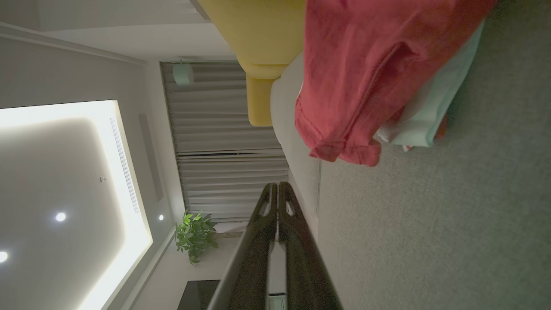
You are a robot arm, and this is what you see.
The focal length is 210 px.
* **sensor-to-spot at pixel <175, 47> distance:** 7 feet
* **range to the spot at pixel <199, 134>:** 12 feet
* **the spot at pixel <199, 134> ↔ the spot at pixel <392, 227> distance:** 13 feet
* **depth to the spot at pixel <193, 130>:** 12 feet
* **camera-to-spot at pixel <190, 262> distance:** 11 feet
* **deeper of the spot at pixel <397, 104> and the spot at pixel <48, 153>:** the spot at pixel <48, 153>
